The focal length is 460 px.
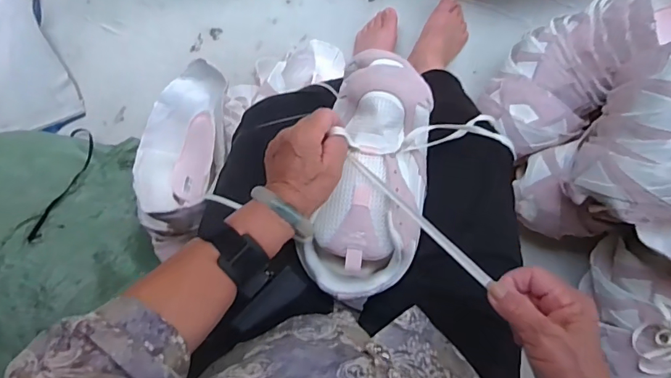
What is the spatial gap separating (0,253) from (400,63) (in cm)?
65.3

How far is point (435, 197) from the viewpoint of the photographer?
49.6cm

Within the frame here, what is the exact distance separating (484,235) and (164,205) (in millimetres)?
410

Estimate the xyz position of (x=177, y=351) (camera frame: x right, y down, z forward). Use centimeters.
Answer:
(-11.6, 12.0, 33.7)

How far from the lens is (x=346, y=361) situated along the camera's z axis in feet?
1.03

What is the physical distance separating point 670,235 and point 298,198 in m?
0.55

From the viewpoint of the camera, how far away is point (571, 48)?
2.359 feet

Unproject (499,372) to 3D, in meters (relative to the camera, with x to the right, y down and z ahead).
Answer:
(0.178, 0.200, 0.496)

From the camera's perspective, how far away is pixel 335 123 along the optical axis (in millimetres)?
437

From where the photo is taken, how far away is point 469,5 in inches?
34.54

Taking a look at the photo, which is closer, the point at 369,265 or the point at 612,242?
the point at 369,265

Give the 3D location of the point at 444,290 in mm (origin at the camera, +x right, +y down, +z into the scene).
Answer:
(132, 122, 550)

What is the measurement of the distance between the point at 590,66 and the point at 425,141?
387 millimetres

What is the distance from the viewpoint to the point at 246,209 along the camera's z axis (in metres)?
0.40

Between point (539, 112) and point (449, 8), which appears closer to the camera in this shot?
point (539, 112)

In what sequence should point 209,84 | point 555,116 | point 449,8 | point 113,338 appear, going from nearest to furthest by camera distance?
1. point 113,338
2. point 209,84
3. point 555,116
4. point 449,8

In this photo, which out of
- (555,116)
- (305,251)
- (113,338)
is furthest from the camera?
(555,116)

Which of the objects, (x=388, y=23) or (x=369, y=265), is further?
(x=388, y=23)

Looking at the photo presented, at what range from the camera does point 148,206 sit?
587 millimetres

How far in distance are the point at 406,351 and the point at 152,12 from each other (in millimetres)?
852

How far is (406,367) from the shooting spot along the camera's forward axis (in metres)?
0.39

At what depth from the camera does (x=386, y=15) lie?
853mm

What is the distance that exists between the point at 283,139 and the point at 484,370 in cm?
34.0
